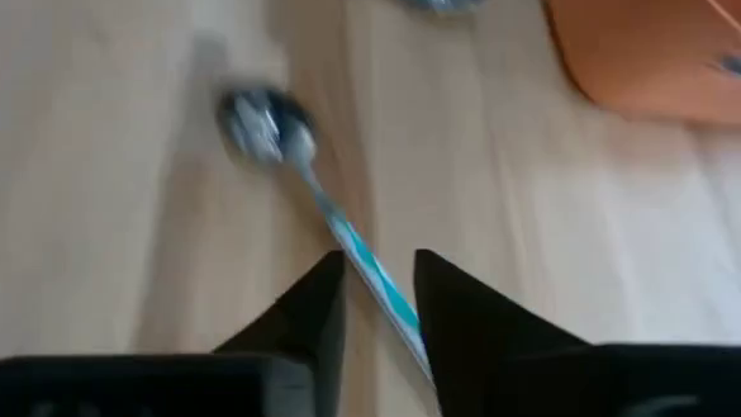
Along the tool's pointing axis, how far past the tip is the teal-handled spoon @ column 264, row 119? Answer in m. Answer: Around 0.083 m
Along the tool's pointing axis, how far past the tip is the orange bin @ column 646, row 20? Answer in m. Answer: Around 0.121 m
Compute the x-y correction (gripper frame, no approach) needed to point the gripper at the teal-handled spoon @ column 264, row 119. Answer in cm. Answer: Left: 4.5 cm / up: 2.5 cm
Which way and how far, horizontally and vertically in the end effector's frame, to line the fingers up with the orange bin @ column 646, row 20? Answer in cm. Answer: Right: 13.8 cm / up: 6.7 cm
